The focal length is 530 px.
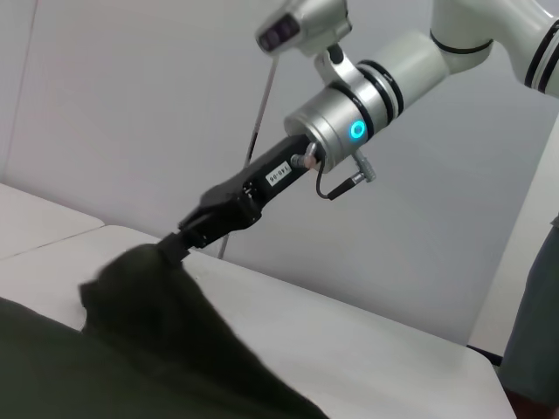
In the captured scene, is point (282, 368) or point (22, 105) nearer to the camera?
point (282, 368)

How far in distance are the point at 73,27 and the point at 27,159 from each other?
0.215 meters

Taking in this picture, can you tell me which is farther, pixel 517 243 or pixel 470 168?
pixel 517 243

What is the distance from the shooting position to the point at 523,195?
73.0 centimetres

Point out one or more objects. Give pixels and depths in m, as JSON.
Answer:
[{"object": "grey wall", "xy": [130, 106], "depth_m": 0.789}, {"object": "sleeve cloth", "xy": [148, 332], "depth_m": 0.491}]

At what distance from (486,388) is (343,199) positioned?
299mm

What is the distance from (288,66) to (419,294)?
0.372 metres

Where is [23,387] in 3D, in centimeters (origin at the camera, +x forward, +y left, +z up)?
(37.3, 17.4, -12.2)

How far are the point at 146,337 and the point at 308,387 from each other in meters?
0.158

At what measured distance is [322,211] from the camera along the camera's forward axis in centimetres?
76.6

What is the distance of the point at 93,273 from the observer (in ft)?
2.019

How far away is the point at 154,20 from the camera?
2.496 feet

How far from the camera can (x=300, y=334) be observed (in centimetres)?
61.5

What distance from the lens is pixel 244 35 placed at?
742 mm

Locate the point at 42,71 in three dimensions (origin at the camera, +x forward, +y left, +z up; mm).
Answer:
(805, 346, 212)

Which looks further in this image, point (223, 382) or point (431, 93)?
point (431, 93)

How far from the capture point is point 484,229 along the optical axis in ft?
2.418

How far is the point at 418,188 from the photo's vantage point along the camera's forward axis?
74.0cm
